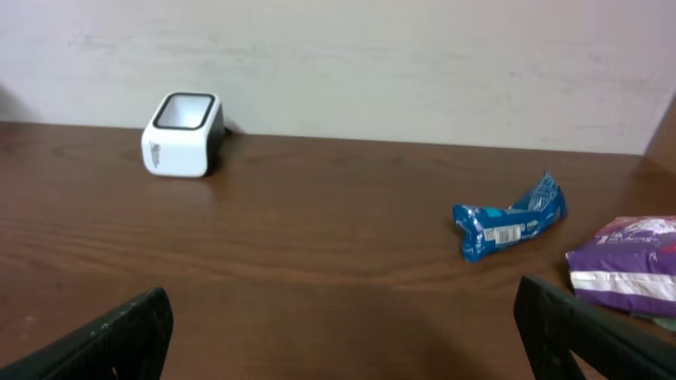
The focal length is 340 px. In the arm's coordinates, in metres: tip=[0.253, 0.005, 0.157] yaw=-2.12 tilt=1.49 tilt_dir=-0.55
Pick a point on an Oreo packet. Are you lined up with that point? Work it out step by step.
Oreo packet: at (499, 227)
Spot straight below the gripper: below the image
Error right in the image: about 0.178 m
Error up in the image: about 0.231 m
Image right, in the arm's axes = (cos(yaw), sin(yaw)) = (cos(-2.12), sin(-2.12)) = (-0.522, -0.853)
Image up, in the arm's axes = (-sin(yaw), cos(yaw)) = (0.853, -0.522)
Move = error right * image right + error up * image up = 0.178 * (-0.522, -0.853) + 0.231 * (0.853, -0.522) = (0.104, -0.272) m
Target = tip + move = (0.253, 0.005) + (0.104, -0.272) = (0.357, -0.267) m
Distance to move = sqrt(0.104^2 + (-0.272)^2) = 0.291 m
Lined up (within 0.02 m)? 0.291 >= 0.02, so no
